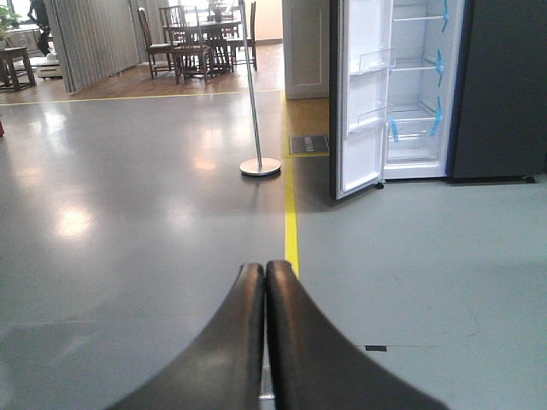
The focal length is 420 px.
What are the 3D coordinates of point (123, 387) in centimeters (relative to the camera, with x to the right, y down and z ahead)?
(-39.0, 56.1, 119.3)

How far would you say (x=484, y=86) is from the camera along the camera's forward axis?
2073 mm

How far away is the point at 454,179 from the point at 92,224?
189.2cm

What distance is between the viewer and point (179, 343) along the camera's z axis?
1333mm

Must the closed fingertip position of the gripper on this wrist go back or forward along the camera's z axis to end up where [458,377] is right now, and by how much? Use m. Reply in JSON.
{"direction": "forward", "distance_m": 1.048}

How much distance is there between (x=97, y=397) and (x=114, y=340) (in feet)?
0.701

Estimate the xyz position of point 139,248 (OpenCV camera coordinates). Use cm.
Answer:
(-54.7, 27.5, 187.9)

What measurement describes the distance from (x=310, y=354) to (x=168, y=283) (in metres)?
1.635

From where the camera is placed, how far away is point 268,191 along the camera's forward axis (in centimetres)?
238.1

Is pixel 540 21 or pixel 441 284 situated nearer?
pixel 441 284

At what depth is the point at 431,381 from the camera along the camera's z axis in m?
1.159

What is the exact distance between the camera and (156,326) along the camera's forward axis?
4.612 ft

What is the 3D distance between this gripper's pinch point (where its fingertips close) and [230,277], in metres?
1.559

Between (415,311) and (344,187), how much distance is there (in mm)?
870

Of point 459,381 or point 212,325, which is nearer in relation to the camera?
point 212,325

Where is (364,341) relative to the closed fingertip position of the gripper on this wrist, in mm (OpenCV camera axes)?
(310, 443, 1184)

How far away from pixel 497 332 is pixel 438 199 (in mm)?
901

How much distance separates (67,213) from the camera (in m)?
2.272

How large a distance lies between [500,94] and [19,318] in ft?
7.557

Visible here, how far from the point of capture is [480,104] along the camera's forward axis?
2119mm

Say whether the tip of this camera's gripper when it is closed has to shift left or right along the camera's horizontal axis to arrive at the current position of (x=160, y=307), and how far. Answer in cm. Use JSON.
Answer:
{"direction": "left", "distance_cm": 36.2}

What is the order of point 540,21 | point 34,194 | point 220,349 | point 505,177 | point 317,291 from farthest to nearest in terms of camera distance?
1. point 34,194
2. point 540,21
3. point 505,177
4. point 317,291
5. point 220,349

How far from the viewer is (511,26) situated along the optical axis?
195.9cm

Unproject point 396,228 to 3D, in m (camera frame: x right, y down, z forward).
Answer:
(0.586, 0.183, 1.871)

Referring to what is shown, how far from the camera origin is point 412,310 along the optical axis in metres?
1.285

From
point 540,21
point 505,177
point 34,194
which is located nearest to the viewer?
point 505,177

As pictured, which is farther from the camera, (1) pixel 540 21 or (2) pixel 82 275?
(1) pixel 540 21
